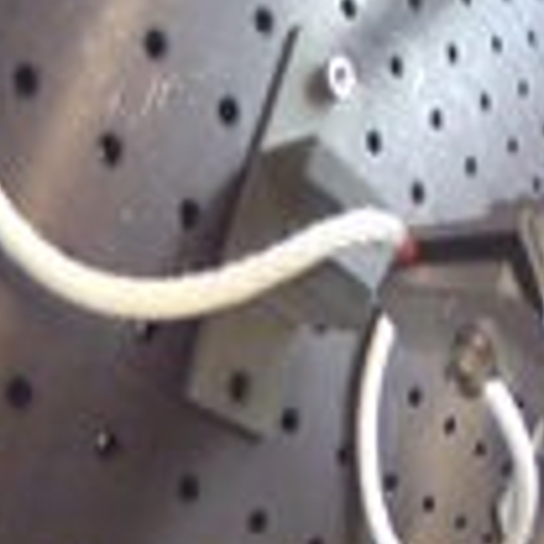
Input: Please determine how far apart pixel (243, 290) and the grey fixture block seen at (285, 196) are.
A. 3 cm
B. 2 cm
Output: A.
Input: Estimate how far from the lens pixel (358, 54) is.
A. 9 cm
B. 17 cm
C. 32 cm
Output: B.
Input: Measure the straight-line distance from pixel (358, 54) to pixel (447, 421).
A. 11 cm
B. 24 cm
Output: A.
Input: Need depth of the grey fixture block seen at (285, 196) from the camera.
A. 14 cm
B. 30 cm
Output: A.
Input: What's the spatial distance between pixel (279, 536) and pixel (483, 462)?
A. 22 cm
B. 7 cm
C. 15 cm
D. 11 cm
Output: D.
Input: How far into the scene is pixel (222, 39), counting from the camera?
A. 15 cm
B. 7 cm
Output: A.
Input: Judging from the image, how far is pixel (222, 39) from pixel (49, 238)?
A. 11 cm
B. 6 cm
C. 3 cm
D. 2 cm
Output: B.
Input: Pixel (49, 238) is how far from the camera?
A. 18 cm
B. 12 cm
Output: B.
